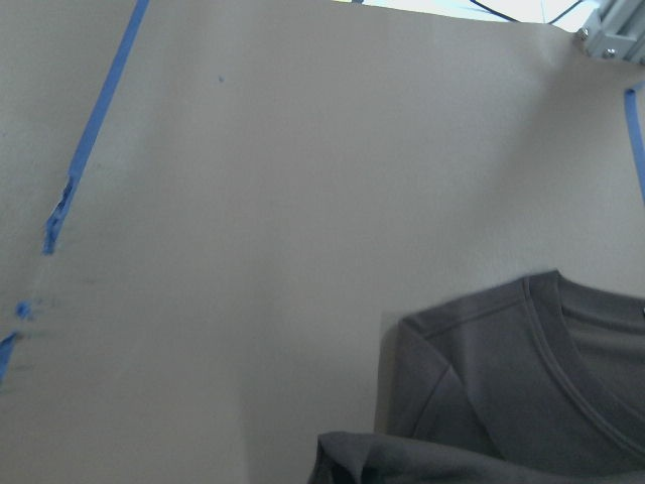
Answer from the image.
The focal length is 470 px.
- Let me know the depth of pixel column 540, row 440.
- Approximately 10.2 inches
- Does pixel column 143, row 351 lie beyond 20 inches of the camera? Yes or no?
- No
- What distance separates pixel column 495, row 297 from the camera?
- Approximately 11.6 inches
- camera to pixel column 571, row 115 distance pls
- Approximately 14.3 inches
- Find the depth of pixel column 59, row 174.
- Approximately 12.2 inches
